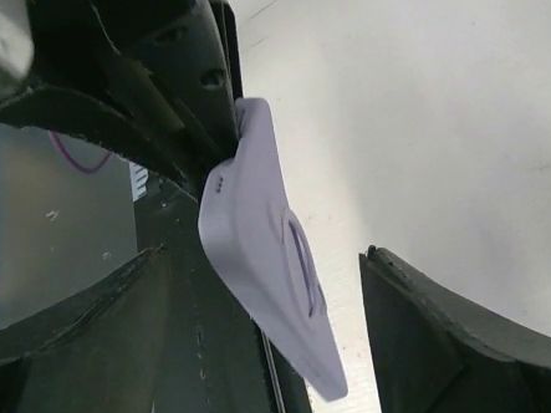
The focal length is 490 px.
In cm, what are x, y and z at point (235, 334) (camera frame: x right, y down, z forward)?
(-3.6, 11.5, 43.9)

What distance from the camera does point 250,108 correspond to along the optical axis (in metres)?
0.18

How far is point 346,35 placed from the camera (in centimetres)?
46.9

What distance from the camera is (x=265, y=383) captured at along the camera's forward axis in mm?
410

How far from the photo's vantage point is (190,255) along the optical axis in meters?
0.49

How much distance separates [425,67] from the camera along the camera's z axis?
41.4 cm

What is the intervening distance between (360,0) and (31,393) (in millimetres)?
482

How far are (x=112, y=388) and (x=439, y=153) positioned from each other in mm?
343

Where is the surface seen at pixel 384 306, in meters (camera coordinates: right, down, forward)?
(0.027, 0.025, 0.121)

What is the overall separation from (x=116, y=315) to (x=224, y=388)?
35.9 cm

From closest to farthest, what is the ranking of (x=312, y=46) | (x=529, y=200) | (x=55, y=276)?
1. (x=529, y=200)
2. (x=312, y=46)
3. (x=55, y=276)

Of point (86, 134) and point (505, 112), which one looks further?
point (505, 112)

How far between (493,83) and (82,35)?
0.34 m

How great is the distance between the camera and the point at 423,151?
0.39 m

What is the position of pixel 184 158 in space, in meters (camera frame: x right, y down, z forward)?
(-0.032, -0.017, 0.171)

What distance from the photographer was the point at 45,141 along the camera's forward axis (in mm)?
703

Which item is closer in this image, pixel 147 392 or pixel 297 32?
pixel 147 392

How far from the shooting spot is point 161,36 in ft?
0.37

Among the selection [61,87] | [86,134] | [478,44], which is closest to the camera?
[61,87]

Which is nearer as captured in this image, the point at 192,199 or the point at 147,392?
the point at 147,392

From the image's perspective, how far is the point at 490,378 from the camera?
0.07 metres

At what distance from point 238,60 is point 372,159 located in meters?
0.24
